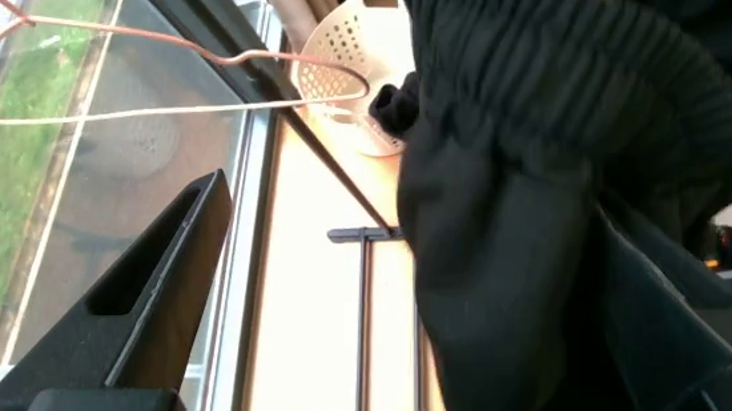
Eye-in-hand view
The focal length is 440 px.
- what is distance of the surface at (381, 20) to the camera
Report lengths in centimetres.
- It's about 133.8 centimetres away.
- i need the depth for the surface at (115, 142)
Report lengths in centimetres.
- The depth is 102.3 centimetres.
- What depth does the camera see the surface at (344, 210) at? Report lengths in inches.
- Estimated at 55.2 inches.
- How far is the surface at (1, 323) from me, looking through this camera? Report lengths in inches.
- Depth: 29.4 inches.
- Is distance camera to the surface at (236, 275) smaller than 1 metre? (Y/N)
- N
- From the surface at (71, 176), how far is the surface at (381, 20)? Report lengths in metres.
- It comes to 0.948 metres.
